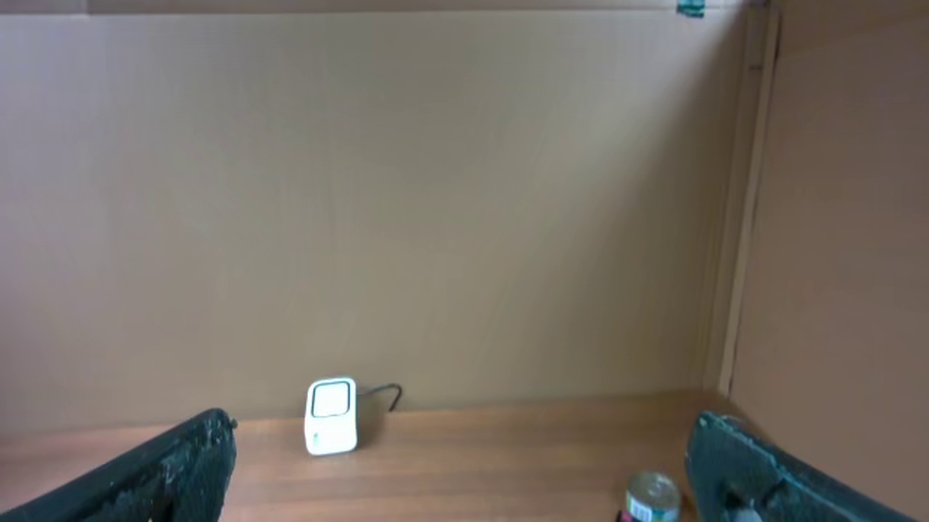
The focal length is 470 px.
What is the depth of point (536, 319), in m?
0.950
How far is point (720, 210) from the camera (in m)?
0.899
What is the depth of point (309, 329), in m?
0.937
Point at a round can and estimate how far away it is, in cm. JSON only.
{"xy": [653, 495], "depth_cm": 67.1}
